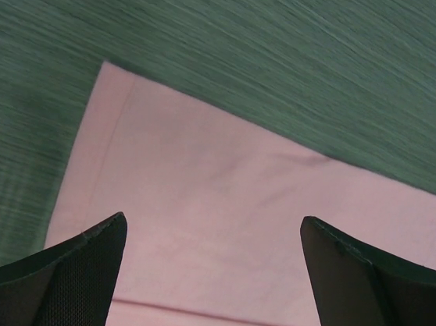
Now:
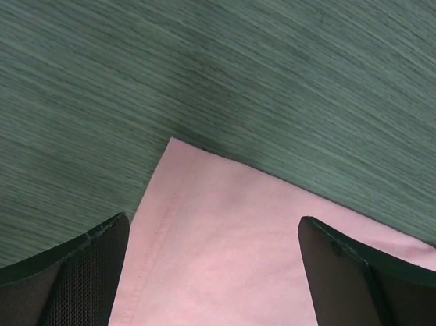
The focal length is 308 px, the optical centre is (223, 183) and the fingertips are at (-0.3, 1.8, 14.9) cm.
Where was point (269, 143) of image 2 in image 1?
[187, 70]
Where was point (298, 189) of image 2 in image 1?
[215, 109]
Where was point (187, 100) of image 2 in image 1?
[116, 33]
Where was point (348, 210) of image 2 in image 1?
[259, 127]
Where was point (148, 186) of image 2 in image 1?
[87, 107]
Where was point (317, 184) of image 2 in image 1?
[230, 105]
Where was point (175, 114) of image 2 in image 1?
[107, 44]
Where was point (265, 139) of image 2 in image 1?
[182, 66]
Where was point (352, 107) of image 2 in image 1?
[248, 40]
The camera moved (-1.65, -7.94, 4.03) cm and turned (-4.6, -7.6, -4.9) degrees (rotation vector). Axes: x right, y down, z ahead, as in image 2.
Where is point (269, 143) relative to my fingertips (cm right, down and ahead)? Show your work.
Match in image 1: (187, 70)
Lens distortion: small
Corrected for the turn = (187, 70) rotated by (4.6, 7.6, 4.9) degrees = (239, 41)
Disparity in y = 41 - 143 = -102 px
Pixels from centre = 41 - 183 = -142 px
Depth = (focal length * move down - pixels from centre * move ahead) / disparity = (308 * (-7.94) - (-142) * 4.03) / (-102) = (-2445.52 - (-572.26)) / (-102) = -1873.26 / (-102) = 18.4 cm
Right of the camera = (x - centre x) * depth / focal length = (269 - 223) * 18.4 / 308 = 2.7 cm
Down from the camera = (y - centre y) * depth / focal length = (143 - 183) * 18.4 / 308 = -2.4 cm
From the fingertips = (right, down, depth) - fingertips = (2.7, -2.4, 18.4) - (-0.3, 1.8, 14.9) = (3.0, -4.2, 3.5) cm
Would the fingertips close on that exact spot? no
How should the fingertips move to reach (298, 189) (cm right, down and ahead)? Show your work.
Match in image 1: (215, 109)
Lens distortion: small
Corrected for the turn = (215, 109) rotated by (4.6, 7.6, 4.9) degrees = (264, 83)
Disparity in y = 83 - 189 = -106 px
Pixels from centre = 83 - 183 = -100 px
Depth = (focal length * move down - pixels from centre * move ahead) / disparity = (308 * (-7.94) - (-100) * 4.03) / (-106) = (-2445.52 - (-403)) / (-106) = -2042.52 / (-106) = 19.3 cm
Right of the camera = (x - centre x) * depth / focal length = (298 - 223) * 19.3 / 308 = 4.7 cm
Down from the camera = (y - centre y) * depth / focal length = (189 - 183) * 19.3 / 308 = 0.4 cm
From the fingertips = (right, down, depth) - fingertips = (4.7, 0.4, 19.3) - (-0.3, 1.8, 14.9) = (5.0, -1.4, 4.4) cm
Would the fingertips close on that exact spot? no
